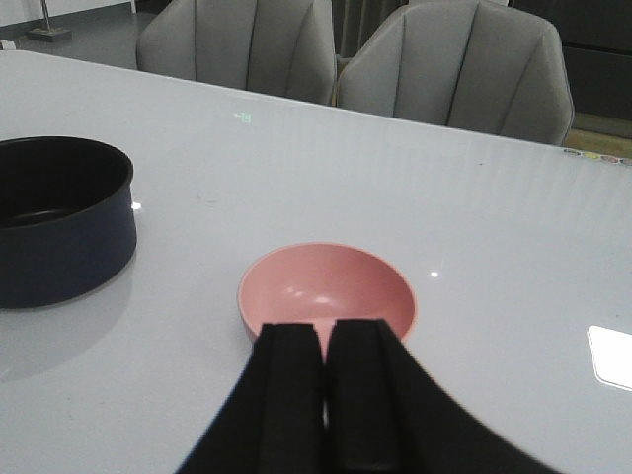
> Of point (427, 55) and point (118, 306), which has the smaller depth?
Point (118, 306).
> Depth comparison between point (395, 87) and point (267, 214): which is farther?
Point (395, 87).
> Is the camera more than 20 centimeters away from point (243, 373)? Yes or no?
No.
